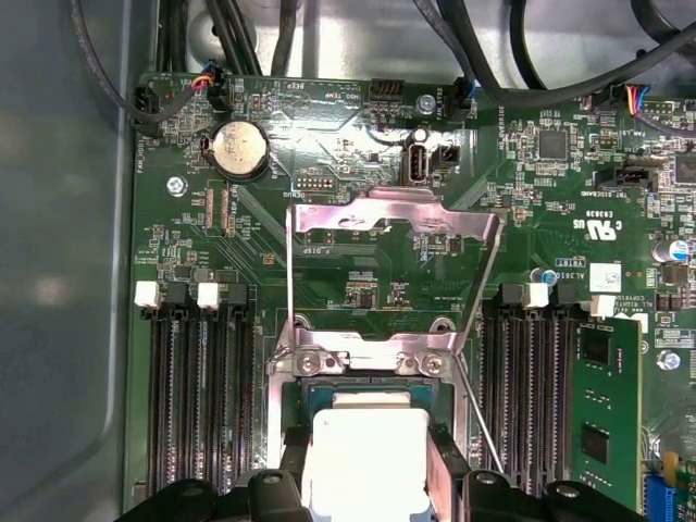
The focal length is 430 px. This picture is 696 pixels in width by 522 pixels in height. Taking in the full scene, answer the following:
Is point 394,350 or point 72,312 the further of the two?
point 394,350

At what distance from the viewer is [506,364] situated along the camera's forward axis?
16.5 cm

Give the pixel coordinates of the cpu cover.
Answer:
[359,219]

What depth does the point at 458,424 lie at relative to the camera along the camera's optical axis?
164 millimetres

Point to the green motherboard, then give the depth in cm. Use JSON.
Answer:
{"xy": [522, 151], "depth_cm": 17.1}

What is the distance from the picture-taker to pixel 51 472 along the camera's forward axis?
0.393 feet

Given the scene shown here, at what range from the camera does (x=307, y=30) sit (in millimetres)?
183

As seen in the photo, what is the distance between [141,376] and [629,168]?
0.655ft

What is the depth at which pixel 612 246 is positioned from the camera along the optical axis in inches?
6.78

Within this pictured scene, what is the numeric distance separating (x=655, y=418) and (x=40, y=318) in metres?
0.218

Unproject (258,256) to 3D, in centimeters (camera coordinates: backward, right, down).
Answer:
(-16.4, -3.3, -0.4)

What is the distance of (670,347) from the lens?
173mm

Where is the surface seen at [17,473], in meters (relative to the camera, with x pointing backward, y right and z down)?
(-0.107, -0.082, 0.052)

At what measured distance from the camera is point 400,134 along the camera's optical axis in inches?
6.63

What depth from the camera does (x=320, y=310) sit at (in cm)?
16.4

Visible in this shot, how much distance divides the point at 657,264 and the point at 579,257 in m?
0.033

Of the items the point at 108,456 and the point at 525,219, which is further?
the point at 525,219

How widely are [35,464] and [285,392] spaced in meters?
0.077

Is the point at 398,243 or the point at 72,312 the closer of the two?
the point at 72,312
